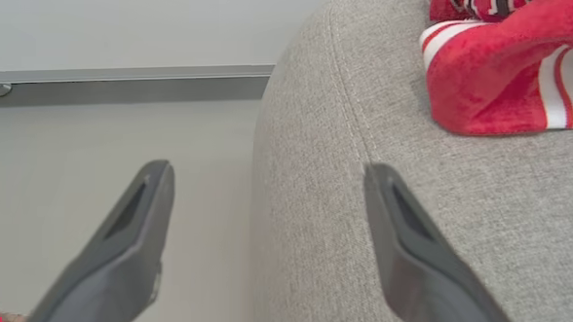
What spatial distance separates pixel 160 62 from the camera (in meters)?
0.650

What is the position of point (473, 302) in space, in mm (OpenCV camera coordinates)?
(28, 21, 74)

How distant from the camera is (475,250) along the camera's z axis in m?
0.179

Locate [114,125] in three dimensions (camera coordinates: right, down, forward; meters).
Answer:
(-0.249, -0.050, 0.674)

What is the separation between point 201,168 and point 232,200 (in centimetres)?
6.8

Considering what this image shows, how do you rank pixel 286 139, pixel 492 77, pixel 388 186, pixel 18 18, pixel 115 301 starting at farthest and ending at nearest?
pixel 18 18, pixel 286 139, pixel 492 77, pixel 388 186, pixel 115 301

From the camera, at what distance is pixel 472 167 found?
0.201 metres

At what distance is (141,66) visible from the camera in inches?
25.64

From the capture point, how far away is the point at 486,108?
0.202m

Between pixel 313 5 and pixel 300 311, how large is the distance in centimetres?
48.0

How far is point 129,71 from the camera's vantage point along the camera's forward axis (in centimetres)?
65.2

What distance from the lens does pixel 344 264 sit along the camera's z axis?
0.672 ft

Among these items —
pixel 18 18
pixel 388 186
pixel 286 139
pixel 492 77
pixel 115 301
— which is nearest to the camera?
pixel 115 301

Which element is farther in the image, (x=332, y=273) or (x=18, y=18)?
(x=18, y=18)

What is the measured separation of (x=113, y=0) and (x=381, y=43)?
42.7 centimetres

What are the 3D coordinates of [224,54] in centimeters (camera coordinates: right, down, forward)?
(-8.7, -14.8, 65.6)

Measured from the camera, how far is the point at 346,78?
261 millimetres

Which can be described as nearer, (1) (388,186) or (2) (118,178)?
(1) (388,186)

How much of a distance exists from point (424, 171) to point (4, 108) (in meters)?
0.681

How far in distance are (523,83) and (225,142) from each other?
1.654 ft

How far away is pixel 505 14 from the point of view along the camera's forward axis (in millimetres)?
202

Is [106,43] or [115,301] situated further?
[106,43]

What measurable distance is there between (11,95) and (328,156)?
647 mm
